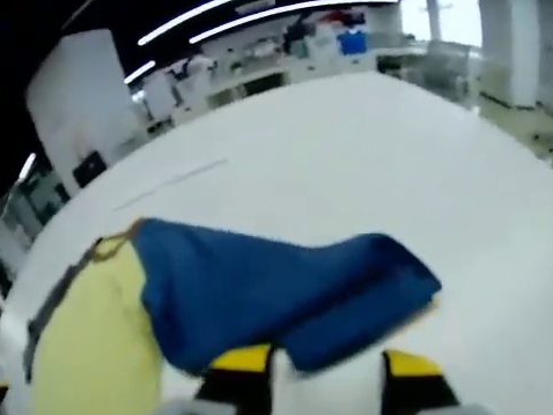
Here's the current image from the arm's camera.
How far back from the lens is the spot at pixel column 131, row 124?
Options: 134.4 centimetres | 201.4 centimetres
201.4 centimetres
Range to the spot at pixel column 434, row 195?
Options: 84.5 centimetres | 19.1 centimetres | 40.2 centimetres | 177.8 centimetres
19.1 centimetres
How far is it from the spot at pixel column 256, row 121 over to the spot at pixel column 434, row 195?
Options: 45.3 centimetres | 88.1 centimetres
45.3 centimetres
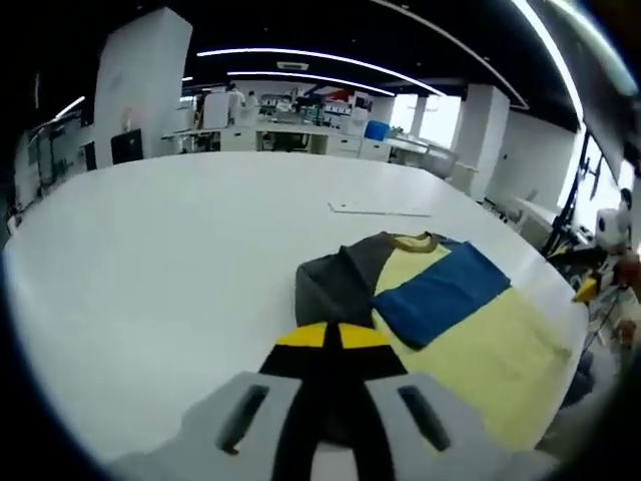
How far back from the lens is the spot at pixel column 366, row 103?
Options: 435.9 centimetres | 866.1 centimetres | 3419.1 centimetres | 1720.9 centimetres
435.9 centimetres
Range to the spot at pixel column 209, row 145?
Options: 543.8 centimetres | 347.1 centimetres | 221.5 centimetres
221.5 centimetres
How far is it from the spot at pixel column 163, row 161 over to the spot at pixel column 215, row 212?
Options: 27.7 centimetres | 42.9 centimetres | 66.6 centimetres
66.6 centimetres
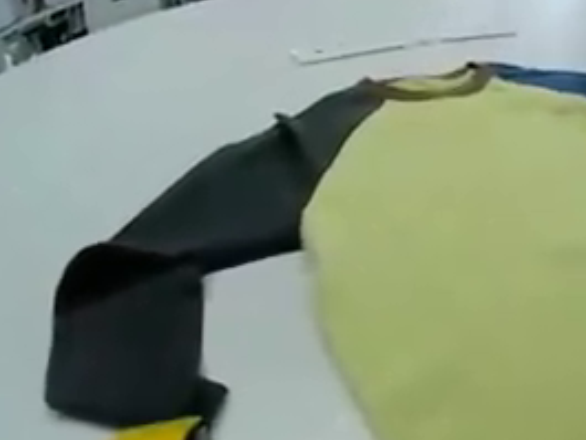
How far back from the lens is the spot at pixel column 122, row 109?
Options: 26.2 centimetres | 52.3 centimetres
52.3 centimetres
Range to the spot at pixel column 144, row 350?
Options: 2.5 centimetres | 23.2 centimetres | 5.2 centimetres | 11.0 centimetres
23.2 centimetres
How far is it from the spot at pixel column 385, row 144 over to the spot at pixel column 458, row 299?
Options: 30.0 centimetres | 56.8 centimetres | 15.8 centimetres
15.8 centimetres
